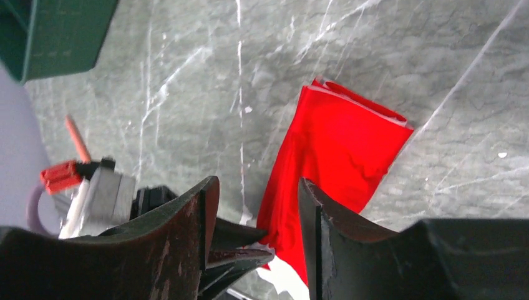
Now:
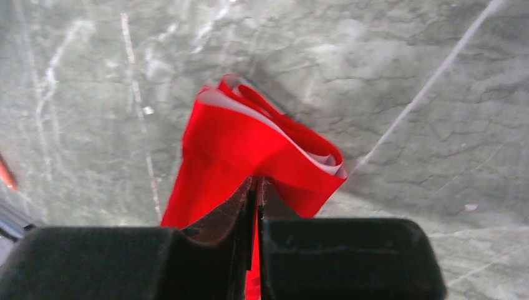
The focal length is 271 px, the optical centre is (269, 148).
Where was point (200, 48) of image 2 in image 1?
[299, 61]
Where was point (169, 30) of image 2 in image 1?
[276, 50]
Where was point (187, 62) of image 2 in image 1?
[287, 71]
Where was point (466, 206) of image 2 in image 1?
[499, 154]
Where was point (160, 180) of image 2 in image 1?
[249, 165]
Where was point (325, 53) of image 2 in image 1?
[393, 58]
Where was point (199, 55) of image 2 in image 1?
[297, 66]
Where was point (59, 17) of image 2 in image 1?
[183, 46]
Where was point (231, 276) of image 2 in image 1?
on the gripper
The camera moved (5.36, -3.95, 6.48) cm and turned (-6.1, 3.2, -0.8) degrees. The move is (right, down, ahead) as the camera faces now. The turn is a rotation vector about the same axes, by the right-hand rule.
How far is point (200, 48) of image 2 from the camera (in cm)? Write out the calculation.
Match in image 1: (299, 61)
Lens distortion: small
Corrected for the turn = (299, 61) rotated by (6.1, -3.2, 0.8) degrees = (286, 29)
Shift in x = 286 - 200 = 86 px
Pixels from centre = 286 - 269 = 17 px
Depth = (focal length * move right - pixels from centre * move ahead) / shift = (271 * 5.36 - 17 * 6.48) / 86 = (1452.56 - 110.16) / 86 = 1342.4 / 86 = 15.6 cm
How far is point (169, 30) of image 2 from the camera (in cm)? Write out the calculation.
Match in image 1: (276, 50)
Lens distortion: small
Corrected for the turn = (276, 50) rotated by (6.1, -3.2, 0.8) degrees = (262, 16)
Shift in x = 262 - 169 = 93 px
Pixels from centre = 262 - 269 = -7 px
Depth = (focal length * move right - pixels from centre * move ahead) / shift = (271 * 5.36 - (-7) * 6.48) / 93 = (1452.56 - (-45.36)) / 93 = 1497.92 / 93 = 16.1 cm
